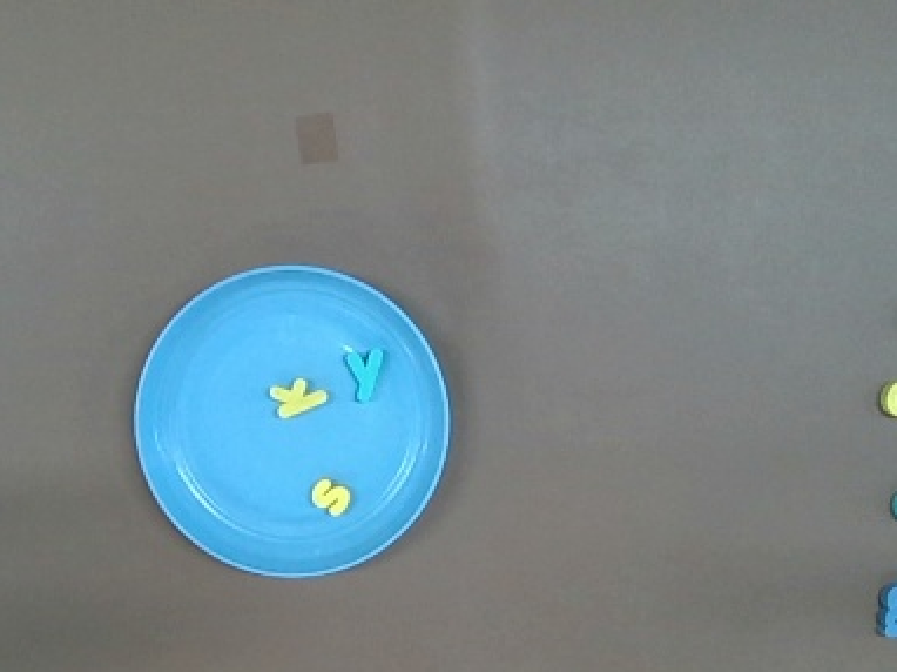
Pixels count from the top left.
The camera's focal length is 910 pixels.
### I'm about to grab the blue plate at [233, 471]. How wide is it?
19.8 centimetres.

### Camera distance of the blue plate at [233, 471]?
59.6 centimetres.

